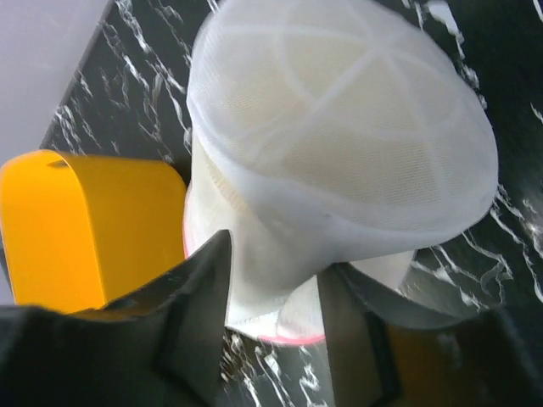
what is distance of the spot at (520,25) to the camera
Measure in cm. Just the number.
Answer:
18.2
What depth does the camera see the spot at (175,177) at? Measure in cm. Just the number.
Answer:
34.1
How far is the spot at (193,12) from me, looking through this camera? Measure in cm. Just the number.
Answer:
31.7
How far is the spot at (520,25) located from the spot at (509,58)? Measure in cm. Just the number.
Answer:
1.7
